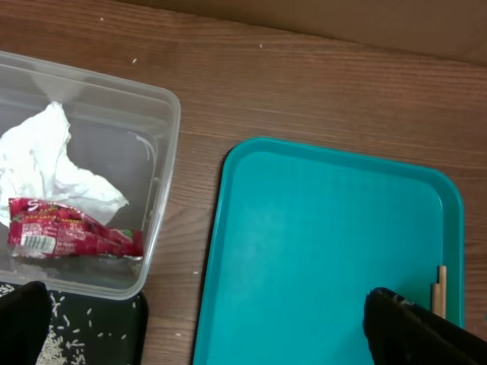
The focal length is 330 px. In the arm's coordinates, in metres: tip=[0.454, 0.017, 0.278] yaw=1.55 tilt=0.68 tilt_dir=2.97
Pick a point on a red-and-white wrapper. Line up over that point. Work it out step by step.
Red-and-white wrapper: pixel (53, 231)
Spot straight below the gripper: (175, 266)
Offset right in the picture ≈ -0.124 m
Offset up in the picture ≈ 0.033 m
Picture right, in the arm's axes = (cos(yaw), sin(yaw)) = (cos(1.55), sin(1.55)) = (0.021, 1.000)
Picture up, in the arm's axes = (-sin(yaw), cos(yaw)) = (-1.000, 0.021)
Move = offset right × picture right + offset up × picture up = -0.124 × (0.021, 1.000) + 0.033 × (-1.000, 0.021) = (-0.036, -0.123) m
Goal = tip + move = (0.454, 0.017) + (-0.036, -0.123) = (0.418, -0.106) m
Length of the move = √((-0.036)² + (-0.123)²) = 0.128 m
Lined up before moving (within 0.02 m)? 0.128 ≥ 0.02, so no
